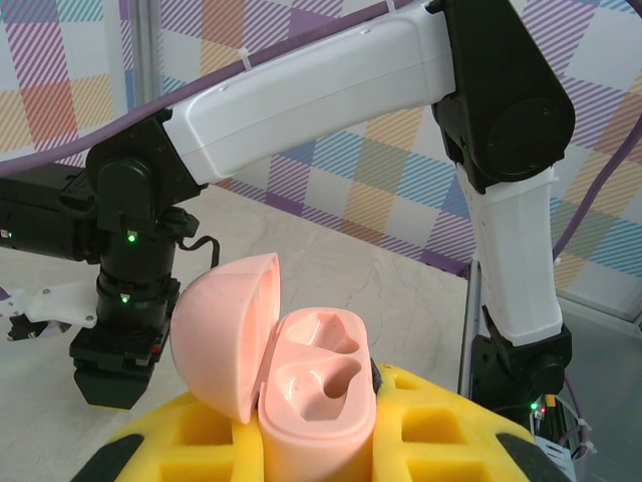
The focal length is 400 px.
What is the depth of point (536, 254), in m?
0.324
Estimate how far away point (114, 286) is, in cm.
31.7
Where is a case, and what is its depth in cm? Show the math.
Pixel: (316, 397)
Endpoints: (188, 387), (370, 359)
Size in the image = √((370 - 188)² + (387 - 359)²) = 184 px
Real size ≈ 3.4 cm
Depth = focal length · real size / size in the image = 400 · 3.4 / 184 = 7.4 cm
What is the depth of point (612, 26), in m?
0.527
